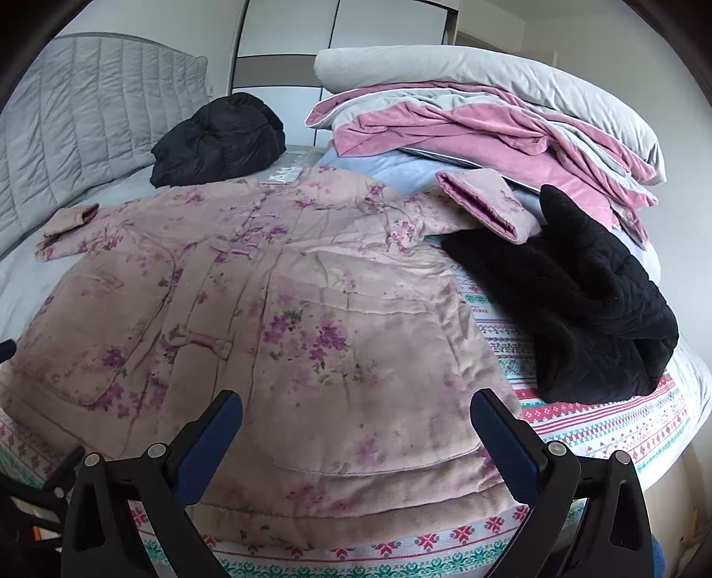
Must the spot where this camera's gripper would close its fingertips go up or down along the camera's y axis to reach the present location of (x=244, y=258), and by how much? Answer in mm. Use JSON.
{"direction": "up", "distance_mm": 93}

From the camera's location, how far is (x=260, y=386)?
7.28 inches

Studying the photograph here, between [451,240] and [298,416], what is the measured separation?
1.213 feet

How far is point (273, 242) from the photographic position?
1.051 feet

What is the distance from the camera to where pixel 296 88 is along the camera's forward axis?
1555 mm

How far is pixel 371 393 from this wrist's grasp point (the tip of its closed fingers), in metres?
0.067

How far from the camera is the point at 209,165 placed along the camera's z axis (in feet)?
2.030

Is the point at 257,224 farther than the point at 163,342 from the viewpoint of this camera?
Yes

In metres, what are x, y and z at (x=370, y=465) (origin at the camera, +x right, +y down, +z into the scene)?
(0.008, 0.097, 0.149)

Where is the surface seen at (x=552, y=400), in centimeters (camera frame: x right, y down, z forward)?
(21.2, 10.0, 23.0)

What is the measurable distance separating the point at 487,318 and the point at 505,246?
0.102 m

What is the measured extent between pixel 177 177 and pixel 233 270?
0.578 metres

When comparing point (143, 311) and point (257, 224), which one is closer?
point (143, 311)

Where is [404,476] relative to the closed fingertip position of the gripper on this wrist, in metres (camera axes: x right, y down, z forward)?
(0.028, 0.066, 0.014)

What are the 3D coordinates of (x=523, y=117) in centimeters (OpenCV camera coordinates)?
(33.4, -38.3, 37.1)

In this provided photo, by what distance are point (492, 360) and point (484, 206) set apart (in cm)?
21.9

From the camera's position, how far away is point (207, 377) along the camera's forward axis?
0.183m

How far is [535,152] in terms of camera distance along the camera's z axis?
40.7cm

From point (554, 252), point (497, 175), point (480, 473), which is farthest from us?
point (497, 175)

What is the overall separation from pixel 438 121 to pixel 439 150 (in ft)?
0.220

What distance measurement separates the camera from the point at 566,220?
0.291m

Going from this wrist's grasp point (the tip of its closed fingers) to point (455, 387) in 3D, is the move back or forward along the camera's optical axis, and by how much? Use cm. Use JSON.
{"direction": "forward", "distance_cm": 6.8}

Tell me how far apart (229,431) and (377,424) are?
0.108m

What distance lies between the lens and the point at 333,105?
1.752 ft

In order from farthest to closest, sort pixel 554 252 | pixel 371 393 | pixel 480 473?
pixel 554 252
pixel 371 393
pixel 480 473

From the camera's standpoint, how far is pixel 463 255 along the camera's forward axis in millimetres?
402

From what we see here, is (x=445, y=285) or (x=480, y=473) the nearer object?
(x=480, y=473)
